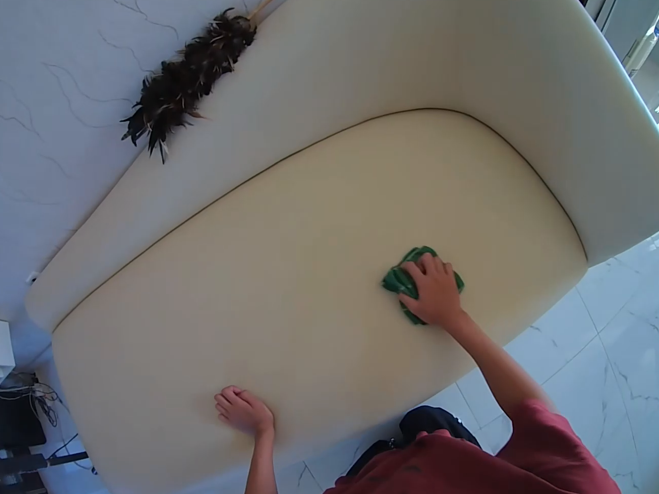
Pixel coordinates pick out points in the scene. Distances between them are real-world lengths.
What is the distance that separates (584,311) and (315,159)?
107.8 centimetres

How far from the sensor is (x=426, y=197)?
63.0 centimetres

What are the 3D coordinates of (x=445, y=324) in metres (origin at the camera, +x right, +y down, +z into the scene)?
(0.209, 0.139, 0.524)

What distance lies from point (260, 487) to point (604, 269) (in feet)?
4.347

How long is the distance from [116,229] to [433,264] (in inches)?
30.28

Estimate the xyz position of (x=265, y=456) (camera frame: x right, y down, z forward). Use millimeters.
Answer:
(-127, 400, 492)

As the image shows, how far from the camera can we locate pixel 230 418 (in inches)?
21.95

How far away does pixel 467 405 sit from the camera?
34.91 inches

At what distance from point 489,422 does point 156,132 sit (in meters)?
1.277

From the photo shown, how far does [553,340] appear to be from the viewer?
860mm

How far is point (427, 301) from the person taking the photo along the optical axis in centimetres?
54.4

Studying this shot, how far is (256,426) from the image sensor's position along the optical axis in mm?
549

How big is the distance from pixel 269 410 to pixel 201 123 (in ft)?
2.029

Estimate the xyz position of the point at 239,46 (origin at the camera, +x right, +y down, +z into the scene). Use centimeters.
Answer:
(-18.3, -39.5, 50.5)

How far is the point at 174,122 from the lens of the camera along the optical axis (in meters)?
0.556

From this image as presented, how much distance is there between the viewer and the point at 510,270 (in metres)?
0.589

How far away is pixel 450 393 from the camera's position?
89.8 cm
